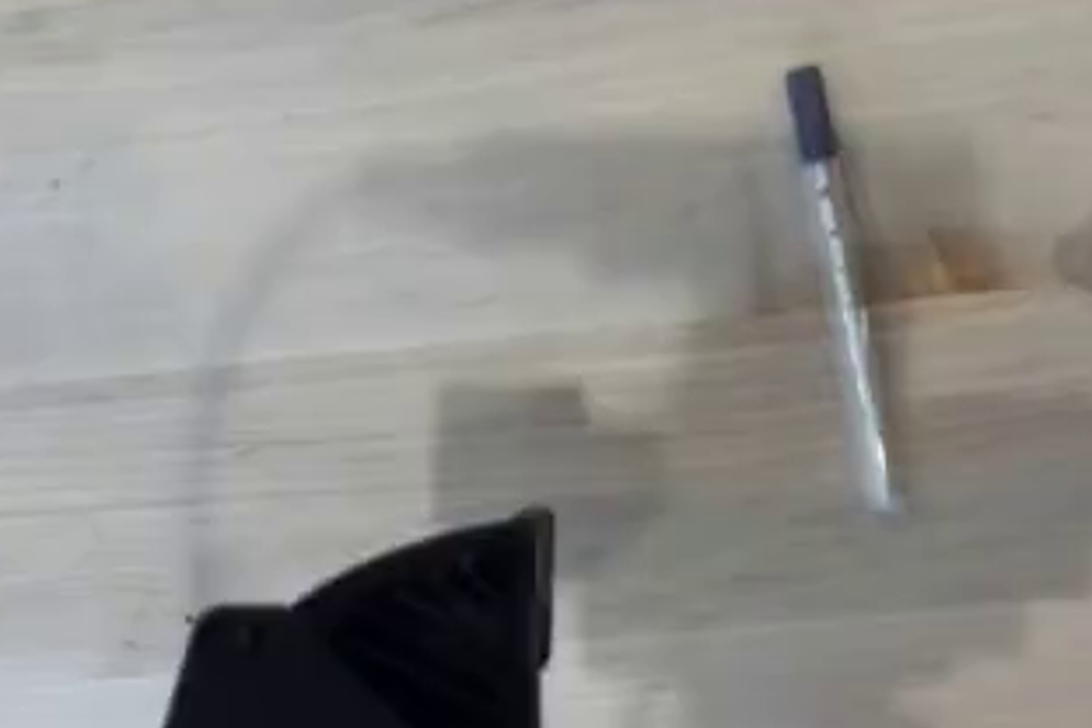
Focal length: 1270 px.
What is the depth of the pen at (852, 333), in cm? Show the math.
Real size ≈ 12.6 cm
Opposite edges: (805, 67), (885, 511)
Size in the image = √((885 − 805)² + (511 − 67)²) = 451 px
Depth = focal length × real size ÷ size in the image = 1270 × 12.6 ÷ 451 = 35.5 cm
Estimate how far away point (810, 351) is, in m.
0.365
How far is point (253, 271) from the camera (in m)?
0.368
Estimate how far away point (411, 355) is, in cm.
36.9
